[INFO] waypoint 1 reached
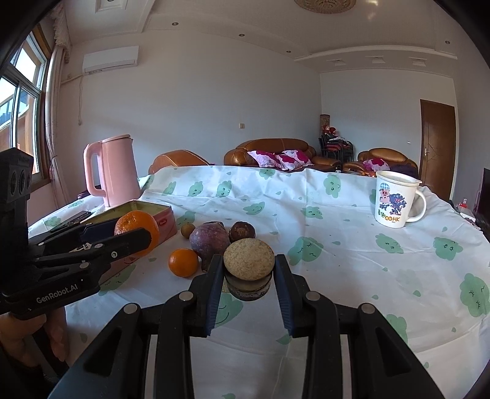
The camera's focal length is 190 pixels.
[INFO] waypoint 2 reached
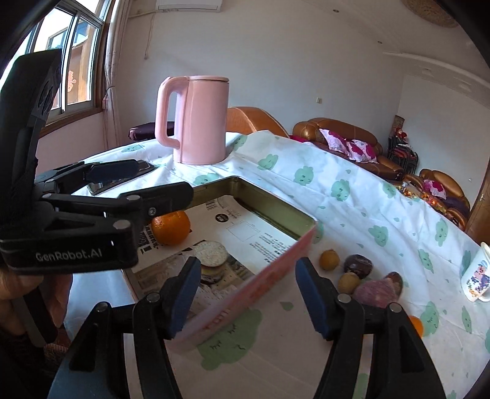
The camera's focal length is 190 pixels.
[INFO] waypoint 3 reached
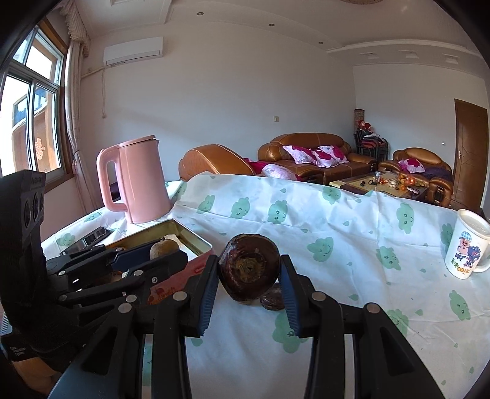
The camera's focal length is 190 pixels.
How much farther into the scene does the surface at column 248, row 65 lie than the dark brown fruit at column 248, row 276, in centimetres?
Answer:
211.7 cm.
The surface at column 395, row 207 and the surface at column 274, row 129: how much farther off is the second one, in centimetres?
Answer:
249.5 cm.
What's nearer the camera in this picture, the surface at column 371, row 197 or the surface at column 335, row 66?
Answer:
The surface at column 371, row 197.
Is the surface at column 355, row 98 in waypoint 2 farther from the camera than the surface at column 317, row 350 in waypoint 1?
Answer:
Yes.
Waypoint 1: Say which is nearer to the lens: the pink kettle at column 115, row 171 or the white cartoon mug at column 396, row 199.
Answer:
The white cartoon mug.
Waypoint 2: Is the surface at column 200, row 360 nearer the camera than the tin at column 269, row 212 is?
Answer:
Yes.
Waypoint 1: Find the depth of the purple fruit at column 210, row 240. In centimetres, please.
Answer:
22.0 cm.
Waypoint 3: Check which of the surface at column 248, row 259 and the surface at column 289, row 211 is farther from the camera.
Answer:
The surface at column 289, row 211.
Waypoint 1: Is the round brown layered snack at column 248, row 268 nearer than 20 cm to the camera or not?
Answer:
Yes.
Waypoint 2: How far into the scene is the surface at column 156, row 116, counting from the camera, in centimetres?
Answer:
33.4 cm.
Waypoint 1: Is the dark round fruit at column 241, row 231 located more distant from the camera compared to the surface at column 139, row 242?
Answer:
Yes.
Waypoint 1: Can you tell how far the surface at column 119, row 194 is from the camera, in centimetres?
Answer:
48.3 cm.
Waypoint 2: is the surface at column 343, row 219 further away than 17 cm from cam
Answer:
Yes.
